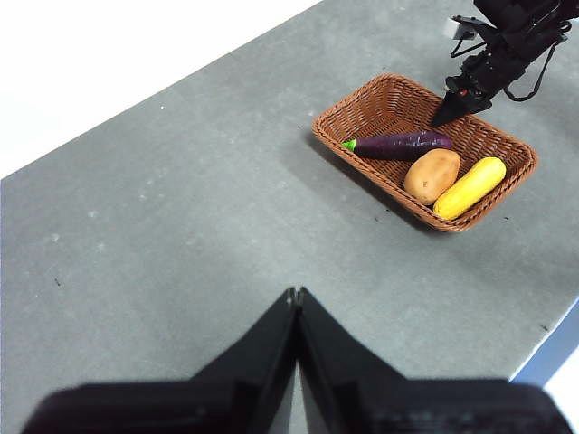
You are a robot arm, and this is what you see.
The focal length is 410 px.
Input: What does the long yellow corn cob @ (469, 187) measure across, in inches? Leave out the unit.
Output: 1.5
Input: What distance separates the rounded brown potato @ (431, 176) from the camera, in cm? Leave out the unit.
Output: 56.7
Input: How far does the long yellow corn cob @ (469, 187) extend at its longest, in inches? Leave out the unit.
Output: 4.6
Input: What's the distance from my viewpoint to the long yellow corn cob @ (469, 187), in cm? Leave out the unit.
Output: 55.0
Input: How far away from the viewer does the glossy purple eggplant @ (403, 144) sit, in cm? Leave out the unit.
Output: 62.8
